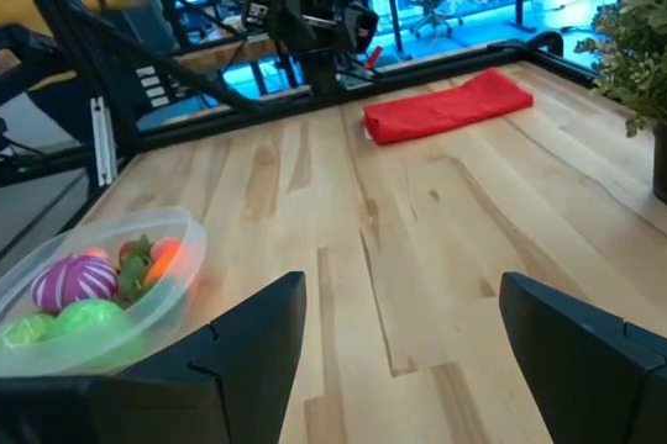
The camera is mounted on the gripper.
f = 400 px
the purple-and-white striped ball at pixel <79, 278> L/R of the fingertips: left
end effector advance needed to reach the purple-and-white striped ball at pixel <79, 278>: 7.3 in
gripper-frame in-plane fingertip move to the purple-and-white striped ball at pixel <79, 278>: left by 9.8 in / down by 3.9 in
